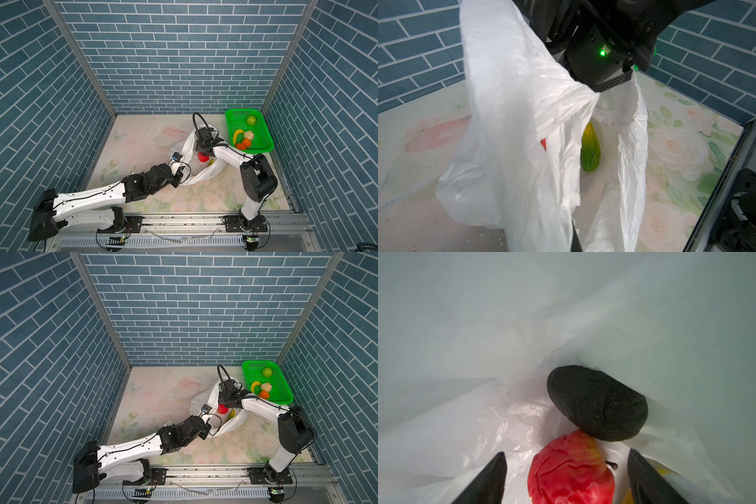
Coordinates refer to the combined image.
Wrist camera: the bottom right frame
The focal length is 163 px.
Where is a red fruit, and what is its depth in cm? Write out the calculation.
Location: (570, 467)
Endpoints: (530, 466), (607, 466)
Size in the image = 607 - 530 = 77 px
True size ~ 6.4 cm
Distance from the camera = focal length * true size / size in the image = 163 * 6.4 / 77 = 13.5 cm
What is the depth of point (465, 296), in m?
0.22
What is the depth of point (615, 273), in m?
0.19
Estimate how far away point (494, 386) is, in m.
0.20
